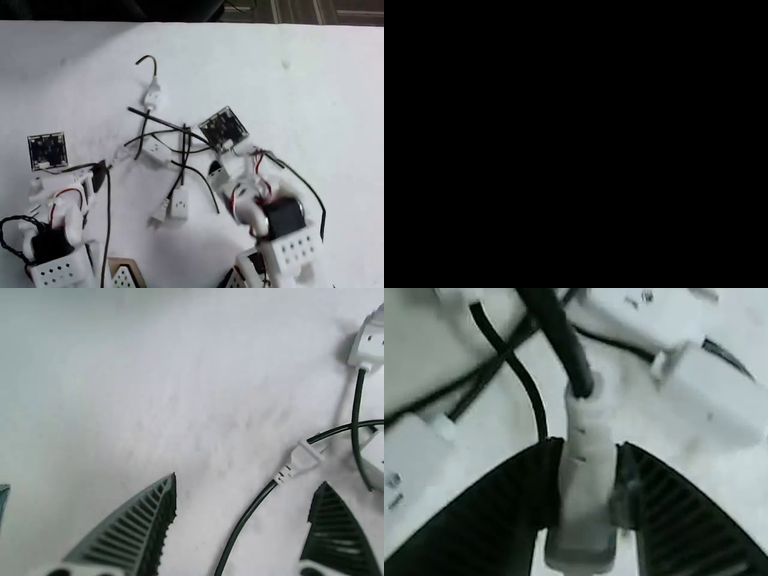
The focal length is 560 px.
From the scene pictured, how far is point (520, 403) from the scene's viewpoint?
24.6cm

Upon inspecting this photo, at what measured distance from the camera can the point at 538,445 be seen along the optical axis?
135 millimetres

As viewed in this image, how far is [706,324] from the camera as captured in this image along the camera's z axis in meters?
0.245

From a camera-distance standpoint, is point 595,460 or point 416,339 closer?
point 595,460

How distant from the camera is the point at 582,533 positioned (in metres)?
0.123

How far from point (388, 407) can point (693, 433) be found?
0.434 ft

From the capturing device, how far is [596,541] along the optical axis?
4.88 inches

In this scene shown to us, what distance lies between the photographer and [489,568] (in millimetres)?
96

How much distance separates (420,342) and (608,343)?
0.268 ft

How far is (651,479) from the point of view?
0.124 metres

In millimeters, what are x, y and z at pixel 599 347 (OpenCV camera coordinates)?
(10, -38, 253)

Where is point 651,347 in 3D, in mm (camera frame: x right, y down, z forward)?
(33, -37, 244)

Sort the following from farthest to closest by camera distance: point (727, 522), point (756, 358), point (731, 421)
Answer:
point (756, 358)
point (731, 421)
point (727, 522)

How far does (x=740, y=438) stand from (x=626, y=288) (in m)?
0.081

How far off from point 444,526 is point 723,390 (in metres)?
0.152

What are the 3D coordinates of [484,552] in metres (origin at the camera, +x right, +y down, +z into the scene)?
(-0.015, 0.020, 0.099)

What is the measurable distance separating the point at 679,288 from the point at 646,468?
13.3cm

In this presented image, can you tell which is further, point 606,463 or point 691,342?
point 691,342

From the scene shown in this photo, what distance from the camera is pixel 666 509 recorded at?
113 mm

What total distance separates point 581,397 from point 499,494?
26mm

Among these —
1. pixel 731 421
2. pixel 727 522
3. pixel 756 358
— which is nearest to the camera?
pixel 727 522

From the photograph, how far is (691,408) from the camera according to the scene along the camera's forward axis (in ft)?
0.802
